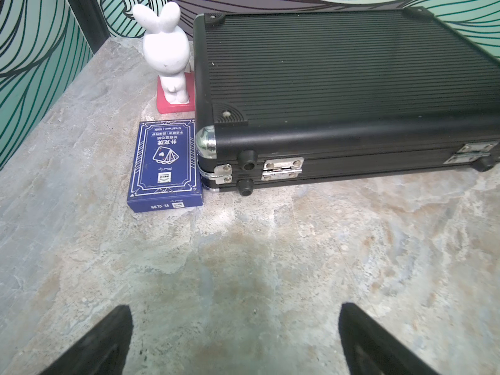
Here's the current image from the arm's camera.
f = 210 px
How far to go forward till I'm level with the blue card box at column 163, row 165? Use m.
roughly 0.121 m
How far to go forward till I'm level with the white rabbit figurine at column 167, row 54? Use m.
roughly 0.166 m
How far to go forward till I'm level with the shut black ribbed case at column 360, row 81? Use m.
roughly 0.140 m
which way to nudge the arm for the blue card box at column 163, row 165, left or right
left
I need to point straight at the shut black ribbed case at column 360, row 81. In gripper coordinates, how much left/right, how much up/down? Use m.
right: 0.109 m; up: 0.085 m
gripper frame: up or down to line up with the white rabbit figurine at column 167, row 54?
up
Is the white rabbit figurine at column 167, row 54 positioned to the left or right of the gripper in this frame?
left
